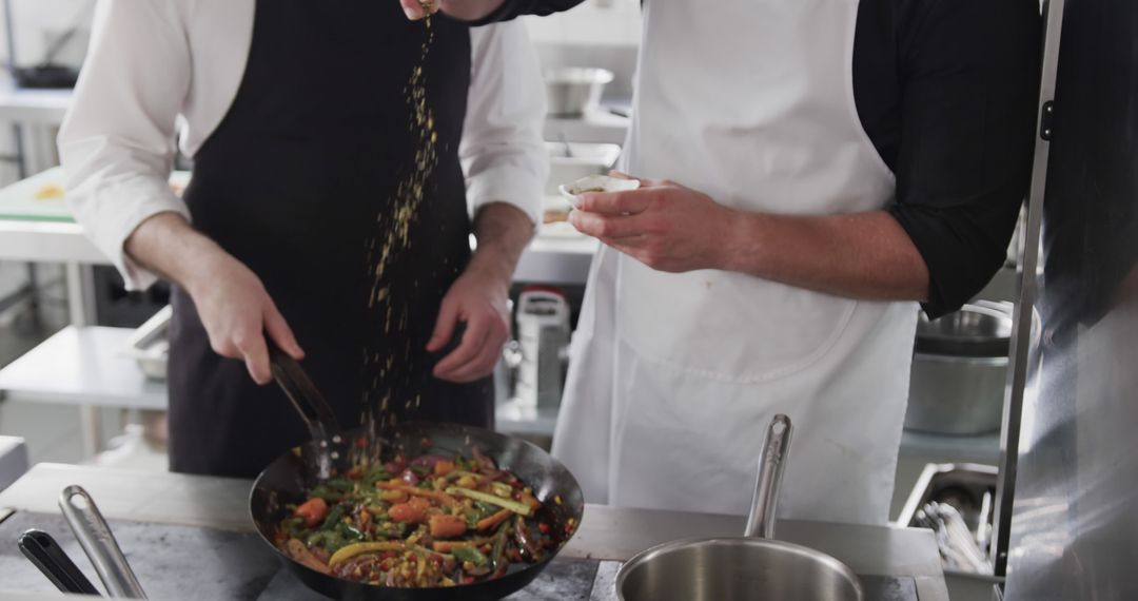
When you look at this photo, can you tell me which of the two, the stainless steel pot at pixel <959, 371> or the stir-fry vegetables at pixel <420, 523>, is positioned farther away from the camera that took it? Tell me briefly.
It's the stainless steel pot.
For this image, determine the depth of the small white dish at pixel <595, 187>. A rough figure will do. Tell me briefly.
About 1.9 metres.
Estimate how far the stainless steel pot at pixel <959, 371> lies from the stir-fry vegetables at pixel <420, 523> in the physical scene. A rough figure will do. Tell me briefly.
It's about 1.2 metres.
For this image, determine the depth of point <784, 97>. A rough figure will do. Tell me briefly.
That's 1.9 metres.
Depth to point <653, 154>, please. A rough figure will do. Tell me briefly.
Maybe 2.0 metres.
Tell me the distance between the camera and point <821, 113>. A rough figure will do. Tell me briefly.
It's roughly 1.9 metres from the lens.
What is the direct line distance between point <653, 154> and point <821, 113>? A rough figure will do. Tell me briefly.
It comes to 0.2 metres.
